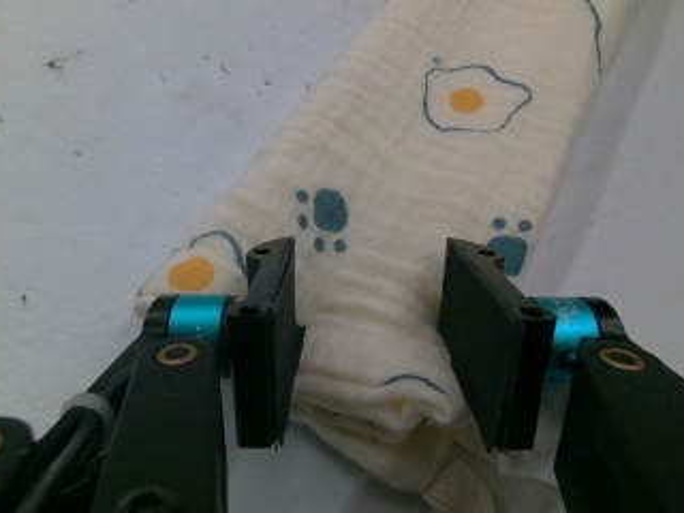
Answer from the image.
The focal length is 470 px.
Operator: For this image, determine the depth of the spot at pixel (402,390).
Robot: 8.4 centimetres
Operator: Give the 3D distance separating the spot at pixel (629,311) and the spot at pixel (473,154).
Robot: 5.7 centimetres
Operator: I want to know how far the spot at pixel (272,82) is from the camera.
Robot: 15.6 centimetres
Operator: How far does the camera sit from the spot at pixel (274,372)?
Robot: 7.1 centimetres
Operator: Estimate how far the spot at pixel (272,82) lies from the spot at pixel (402,390) in the physical scene.
Robot: 11.5 centimetres
Operator: From the camera, how far is the spot at pixel (522,227)?
Robot: 11.2 centimetres
Operator: In three-dimensional space, how far apart are the spot at pixel (18,197) and the spot at pixel (522,227)?
Robot: 13.8 centimetres
